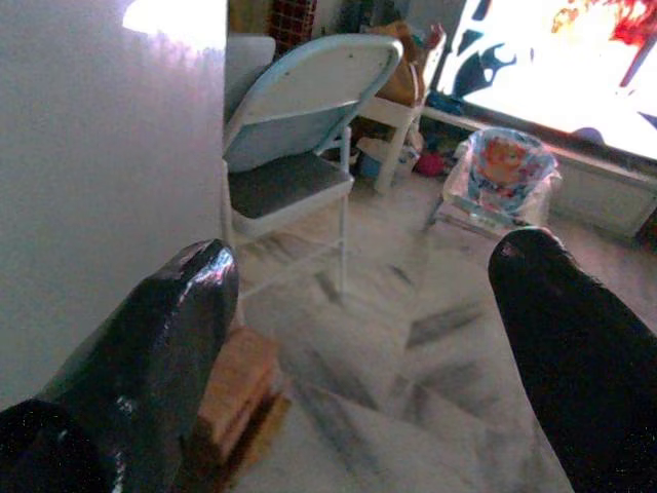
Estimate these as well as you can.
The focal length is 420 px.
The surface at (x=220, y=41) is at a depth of 481 millimeters.
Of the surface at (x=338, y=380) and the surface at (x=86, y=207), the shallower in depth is the surface at (x=86, y=207).
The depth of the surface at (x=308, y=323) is 1147 millimeters.
